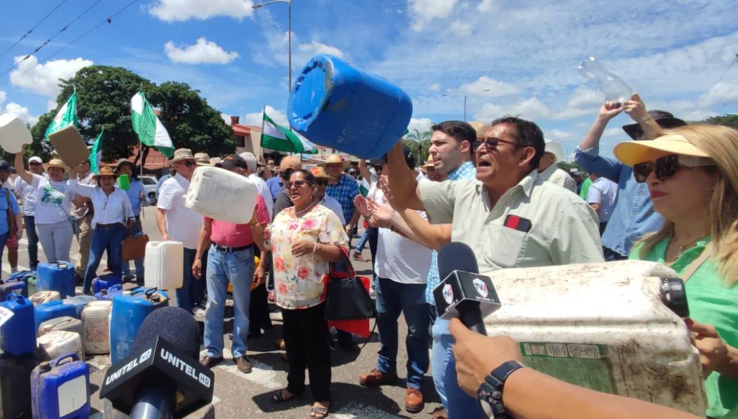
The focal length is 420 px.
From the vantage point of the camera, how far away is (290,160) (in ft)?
18.9

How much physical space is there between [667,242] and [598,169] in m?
1.90

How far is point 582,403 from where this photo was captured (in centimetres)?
82

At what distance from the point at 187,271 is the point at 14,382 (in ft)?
6.60

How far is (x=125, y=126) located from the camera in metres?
31.5

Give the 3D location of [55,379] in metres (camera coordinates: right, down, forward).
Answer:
(-2.13, 1.15, 2.83)

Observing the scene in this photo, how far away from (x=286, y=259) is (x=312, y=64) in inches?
75.0

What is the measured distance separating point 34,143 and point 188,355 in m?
44.1

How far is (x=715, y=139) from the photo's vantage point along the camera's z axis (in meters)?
1.53

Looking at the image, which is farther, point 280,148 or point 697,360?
point 280,148

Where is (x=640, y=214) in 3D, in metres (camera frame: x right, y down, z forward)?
(2.04, 0.04, 3.13)

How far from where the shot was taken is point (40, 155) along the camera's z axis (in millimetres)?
34562

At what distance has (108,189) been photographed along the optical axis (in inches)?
246

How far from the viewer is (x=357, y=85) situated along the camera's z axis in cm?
172

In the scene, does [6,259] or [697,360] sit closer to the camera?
[697,360]

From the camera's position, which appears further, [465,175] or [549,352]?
[465,175]

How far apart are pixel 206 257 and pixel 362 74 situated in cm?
438

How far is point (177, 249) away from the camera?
418cm

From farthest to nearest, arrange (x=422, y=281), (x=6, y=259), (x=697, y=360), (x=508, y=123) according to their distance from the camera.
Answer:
1. (x=6, y=259)
2. (x=422, y=281)
3. (x=508, y=123)
4. (x=697, y=360)

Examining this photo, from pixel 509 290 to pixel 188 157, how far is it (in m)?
4.93

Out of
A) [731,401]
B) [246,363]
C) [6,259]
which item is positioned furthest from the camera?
[6,259]

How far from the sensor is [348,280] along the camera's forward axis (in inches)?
134

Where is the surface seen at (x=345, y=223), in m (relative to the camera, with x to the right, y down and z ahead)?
(-0.34, 0.21, 6.09)
